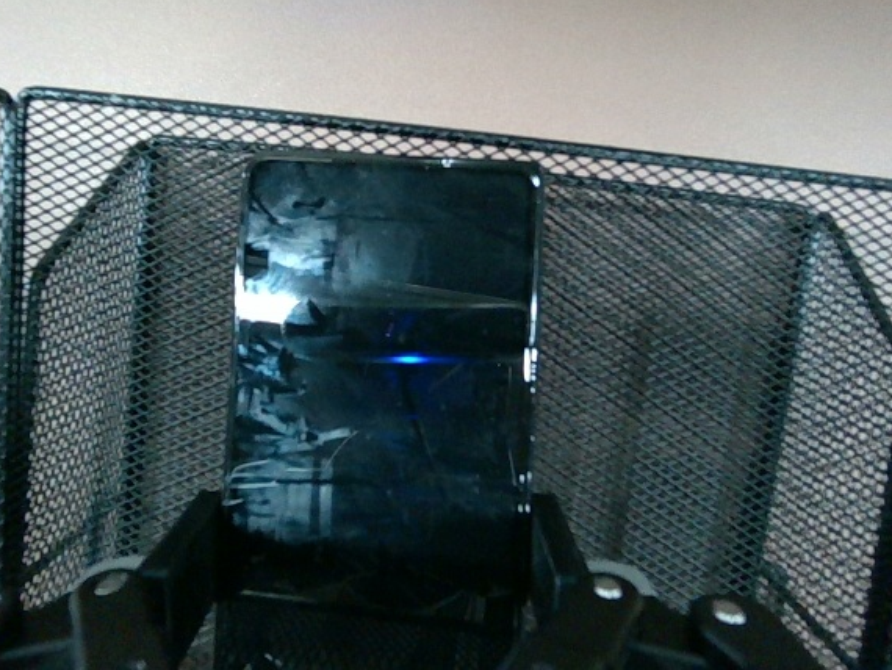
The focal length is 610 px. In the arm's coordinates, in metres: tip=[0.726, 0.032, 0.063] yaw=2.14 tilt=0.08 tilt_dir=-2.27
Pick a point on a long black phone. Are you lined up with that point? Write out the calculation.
Long black phone: at (385, 357)
Going straight down, the gripper lands at: (381, 517)
Gap right in the picture ≈ 0.004 m
Gap up in the picture ≈ 0.046 m
Picture right, in the arm's axes = (cos(yaw), sin(yaw)) = (cos(2.14), sin(2.14)) = (-0.539, 0.842)
Picture up, in the arm's axes = (-sin(yaw), cos(yaw)) = (-0.842, -0.539)
Move = gap right * picture right + gap up * picture up = 0.004 * (-0.539, 0.842) + 0.046 * (-0.842, -0.539) = (-0.041, -0.021) m
New position = tip + move = (0.726, 0.032) + (-0.041, -0.021) = (0.685, 0.011) m
Distance to move = sqrt((-0.041)^2 + (-0.021)^2) = 0.046 m
Lined up (within 0.02 m)? 0.046 >= 0.02, so no
